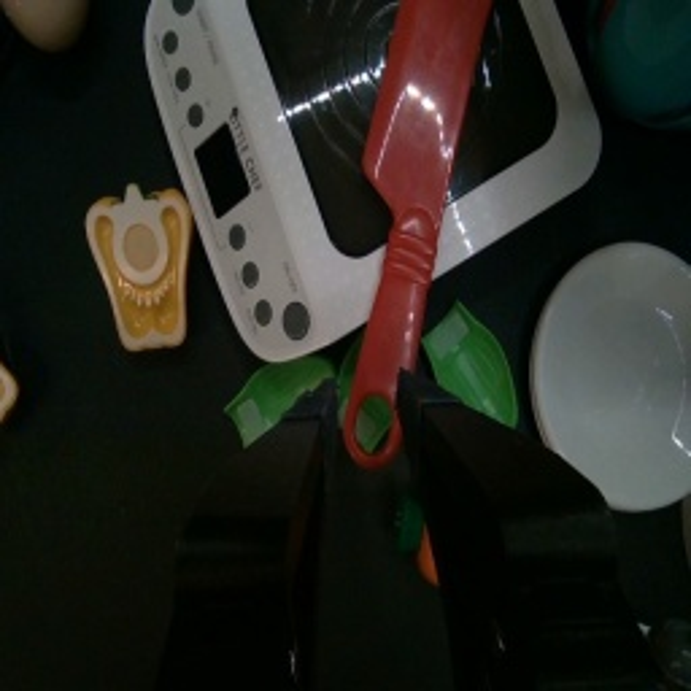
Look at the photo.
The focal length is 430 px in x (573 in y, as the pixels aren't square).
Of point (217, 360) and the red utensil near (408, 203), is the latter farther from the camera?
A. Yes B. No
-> B
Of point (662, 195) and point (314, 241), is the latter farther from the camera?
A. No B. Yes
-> A
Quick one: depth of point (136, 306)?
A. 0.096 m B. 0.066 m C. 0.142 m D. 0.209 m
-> D
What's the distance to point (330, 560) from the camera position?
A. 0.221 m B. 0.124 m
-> A
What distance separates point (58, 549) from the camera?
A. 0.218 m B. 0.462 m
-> A
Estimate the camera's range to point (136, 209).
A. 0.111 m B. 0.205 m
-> B
